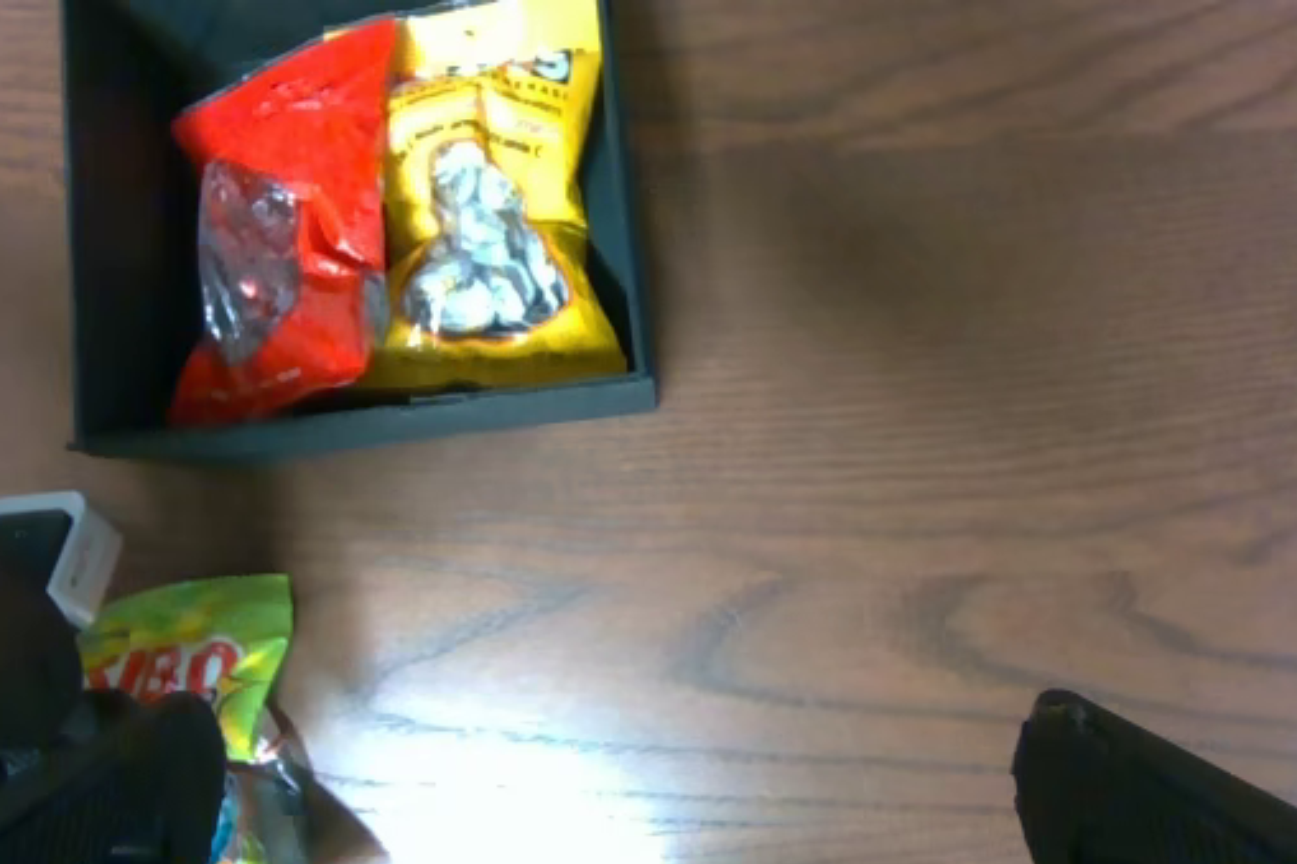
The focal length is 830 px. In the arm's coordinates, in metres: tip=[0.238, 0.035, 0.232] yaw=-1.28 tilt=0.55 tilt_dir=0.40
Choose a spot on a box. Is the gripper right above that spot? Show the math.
Box: pixel (156, 52)
Going straight down, the gripper lands at: (651, 613)
Offset right in the picture ≈ -0.206 m
Offset up in the picture ≈ 0.229 m
Picture right, in the arm's axes = (cos(yaw), sin(yaw)) = (cos(-1.28), sin(-1.28)) = (0.287, -0.958)
Picture up, in the arm's axes = (-sin(yaw), cos(yaw)) = (0.958, 0.287)
Move = offset right × picture right + offset up × picture up = -0.206 × (0.287, -0.958) + 0.229 × (0.958, 0.287) = (0.160, 0.263) m
Target = tip + move = (0.238, 0.035) + (0.160, 0.263) = (0.398, 0.298) m
Length of the move = √(0.160² + 0.263²) = 0.308 m
Lined up (within 0.02 m)? 0.308 ≥ 0.02, so no
